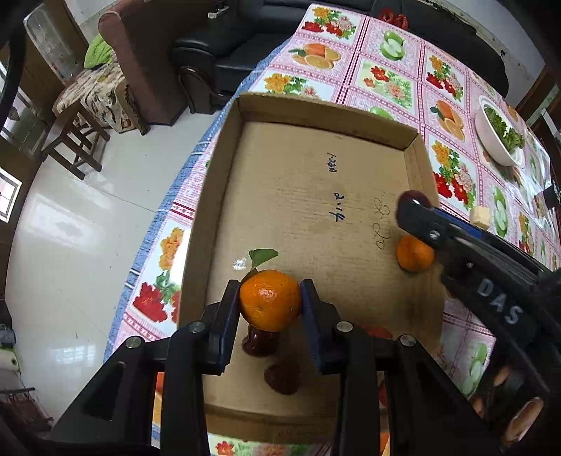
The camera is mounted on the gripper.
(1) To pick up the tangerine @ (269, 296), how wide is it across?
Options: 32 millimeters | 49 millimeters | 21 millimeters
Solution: 32 millimeters
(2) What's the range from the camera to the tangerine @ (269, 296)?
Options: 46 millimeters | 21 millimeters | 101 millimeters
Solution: 101 millimeters
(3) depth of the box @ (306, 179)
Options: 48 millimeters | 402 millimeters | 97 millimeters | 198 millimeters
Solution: 198 millimeters
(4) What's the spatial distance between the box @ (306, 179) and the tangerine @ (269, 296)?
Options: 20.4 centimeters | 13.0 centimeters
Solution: 13.0 centimeters
